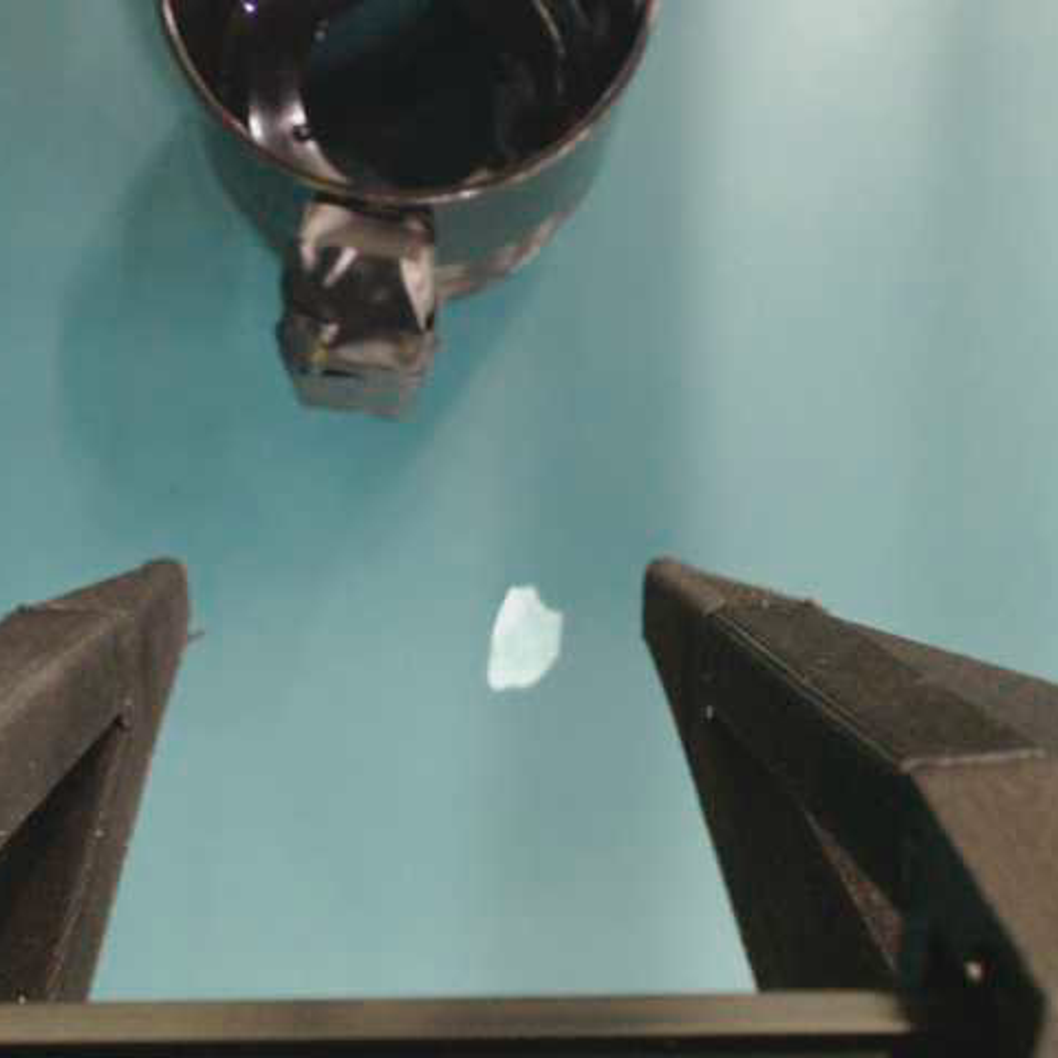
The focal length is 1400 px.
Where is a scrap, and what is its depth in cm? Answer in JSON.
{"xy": [525, 640], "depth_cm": 25.3}
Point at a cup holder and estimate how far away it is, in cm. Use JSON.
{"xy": [406, 89], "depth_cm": 25.5}
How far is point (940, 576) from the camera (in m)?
0.256
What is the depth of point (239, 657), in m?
0.251
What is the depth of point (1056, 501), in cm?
25.9
